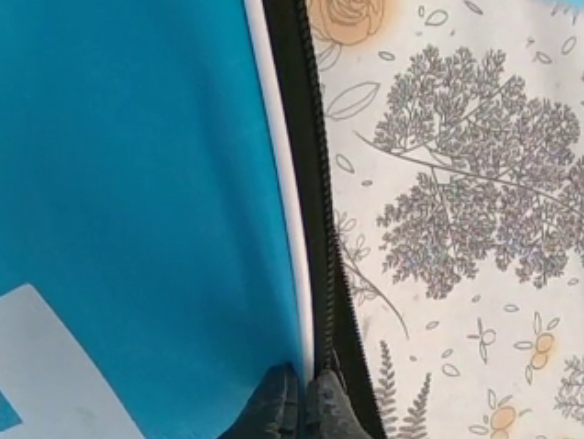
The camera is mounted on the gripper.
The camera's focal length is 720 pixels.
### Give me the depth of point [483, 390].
289 mm

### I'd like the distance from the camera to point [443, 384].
279 mm

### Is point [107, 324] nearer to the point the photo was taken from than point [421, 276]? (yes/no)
yes

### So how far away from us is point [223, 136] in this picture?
135 mm

